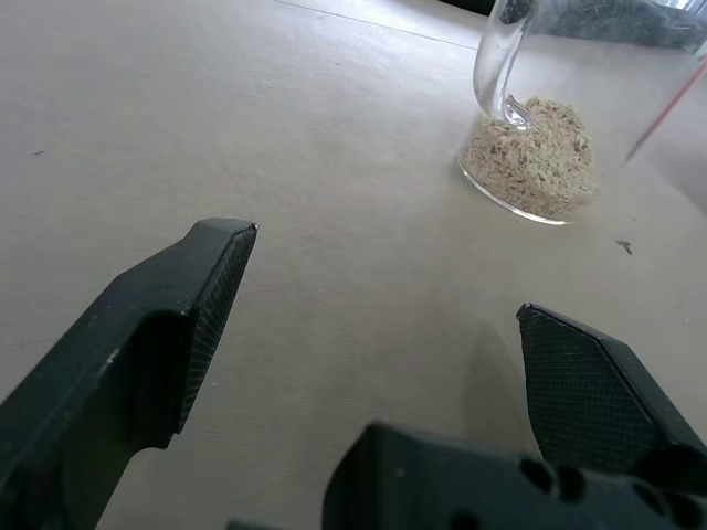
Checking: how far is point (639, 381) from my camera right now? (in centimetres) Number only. 6.9
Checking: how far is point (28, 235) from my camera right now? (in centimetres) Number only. 10.5
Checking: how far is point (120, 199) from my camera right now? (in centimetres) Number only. 12.1
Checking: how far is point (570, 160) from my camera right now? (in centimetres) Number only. 16.0
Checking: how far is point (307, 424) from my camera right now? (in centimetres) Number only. 9.0
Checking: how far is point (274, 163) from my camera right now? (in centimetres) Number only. 14.9
